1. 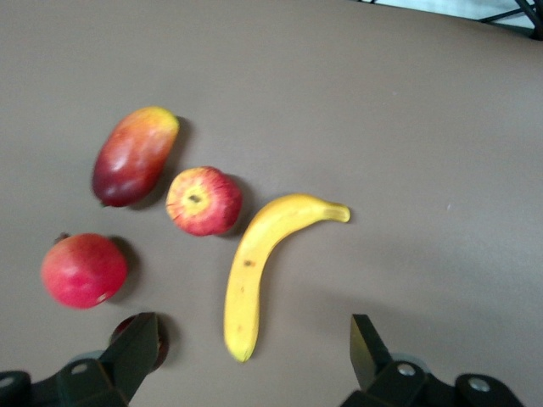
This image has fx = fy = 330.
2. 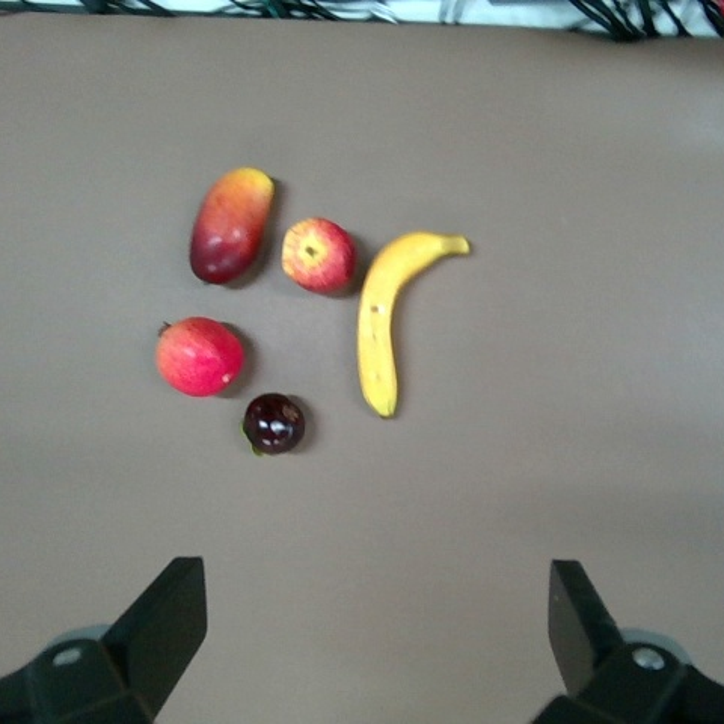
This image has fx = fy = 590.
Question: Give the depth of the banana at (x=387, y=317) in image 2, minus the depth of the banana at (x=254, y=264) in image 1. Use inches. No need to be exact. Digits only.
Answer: 10

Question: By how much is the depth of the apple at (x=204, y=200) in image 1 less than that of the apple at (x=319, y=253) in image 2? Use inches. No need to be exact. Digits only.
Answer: 9

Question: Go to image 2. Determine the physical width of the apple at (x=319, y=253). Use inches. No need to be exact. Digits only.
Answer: 3

